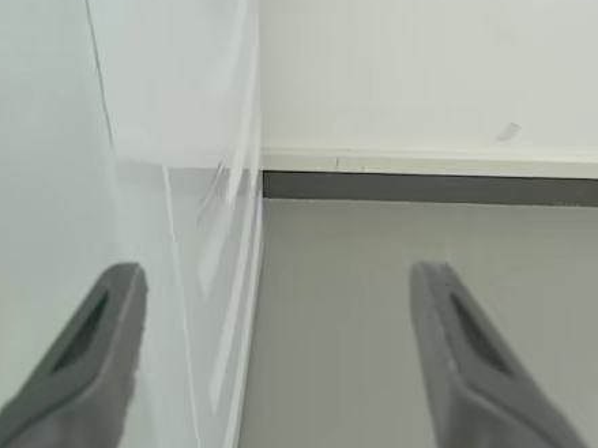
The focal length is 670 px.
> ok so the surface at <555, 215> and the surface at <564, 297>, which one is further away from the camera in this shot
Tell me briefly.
The surface at <555, 215> is deeper.
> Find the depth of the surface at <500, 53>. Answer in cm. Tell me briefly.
78.9 cm or so.
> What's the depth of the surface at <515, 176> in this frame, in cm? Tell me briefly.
It's 86.4 cm away.
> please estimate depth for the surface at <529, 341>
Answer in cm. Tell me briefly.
Estimated at 71.4 cm.
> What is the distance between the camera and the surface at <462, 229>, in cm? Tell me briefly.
86.7 cm or so.
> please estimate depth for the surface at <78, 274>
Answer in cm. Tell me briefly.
22.1 cm or so.
